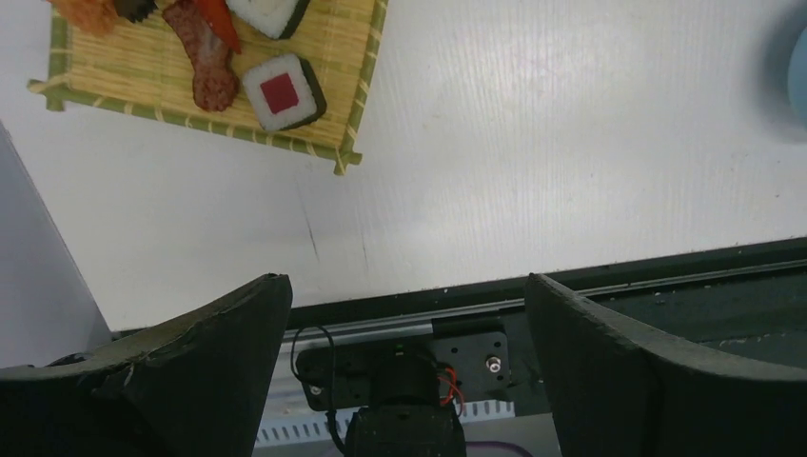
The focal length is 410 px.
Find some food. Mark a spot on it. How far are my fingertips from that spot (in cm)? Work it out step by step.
Where the fingertips would meet: pixel (403, 284), depth ≈ 14.9 cm
Food: pixel (281, 86), depth ≈ 26.4 cm
Forward = object depth − fingertip depth = 26.4 − 14.9 = 11.5 cm
Right of the fingertips ≈ -8.0 cm
Down from the fingertips ≈ -11.3 cm
Straight-line distance = √(forward² + right² + down²) = √(11.5² + (-8.0)² + (-11.3)²) = 18.0 cm
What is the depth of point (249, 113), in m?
0.29
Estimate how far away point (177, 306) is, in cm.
37.0
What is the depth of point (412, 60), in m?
0.29
